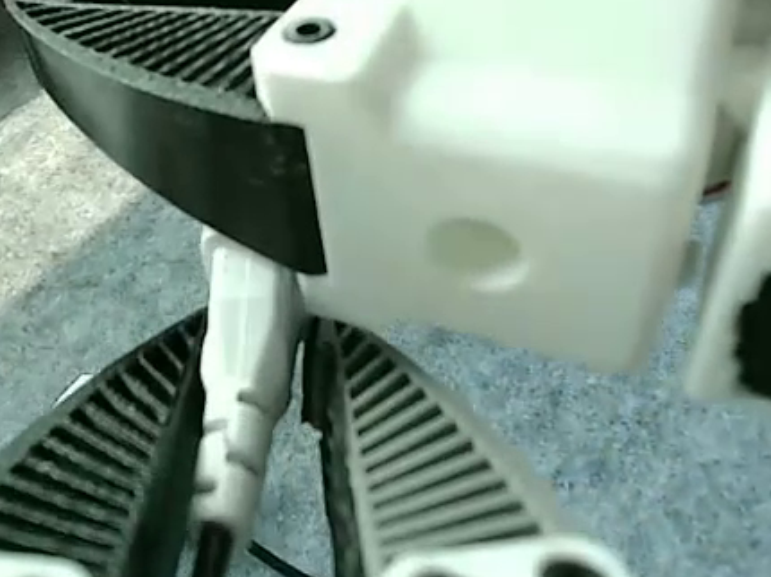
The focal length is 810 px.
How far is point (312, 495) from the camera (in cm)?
29.7
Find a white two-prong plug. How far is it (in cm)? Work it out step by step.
Position in the image: (246, 371)
Opposite edges: (242, 544), (253, 255)
Size in the image = √((253 − 242)² + (544 − 255)²) = 289 px
True size ≈ 3.7 cm
Distance from the camera = focal length × true size ÷ size in the image = 810 × 3.7 ÷ 289 = 10.4 cm
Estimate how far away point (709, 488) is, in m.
0.273
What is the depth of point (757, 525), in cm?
26.0
